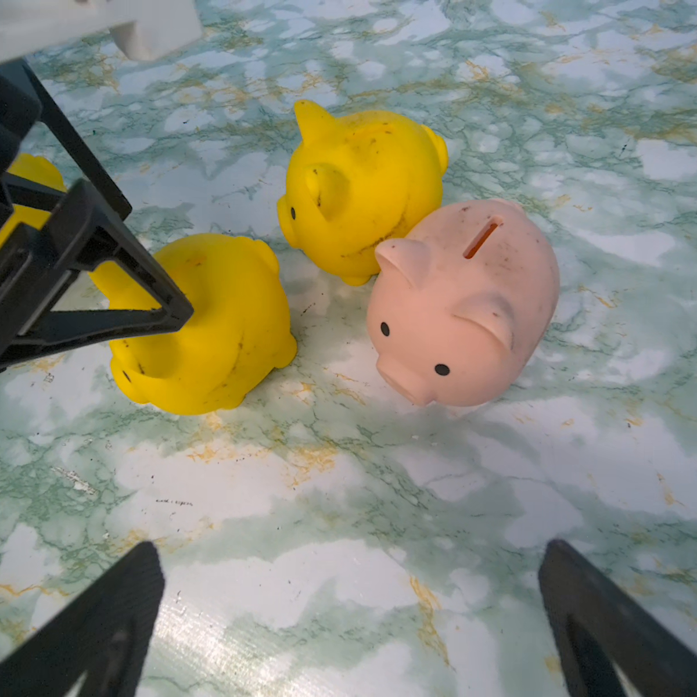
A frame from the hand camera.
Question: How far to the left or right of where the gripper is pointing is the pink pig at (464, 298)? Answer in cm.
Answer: 5.8 centimeters to the right

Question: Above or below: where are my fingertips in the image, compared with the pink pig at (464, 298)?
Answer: below

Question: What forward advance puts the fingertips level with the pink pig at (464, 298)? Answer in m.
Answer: 0.115 meters

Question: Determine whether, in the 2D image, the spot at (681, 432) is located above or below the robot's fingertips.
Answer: above

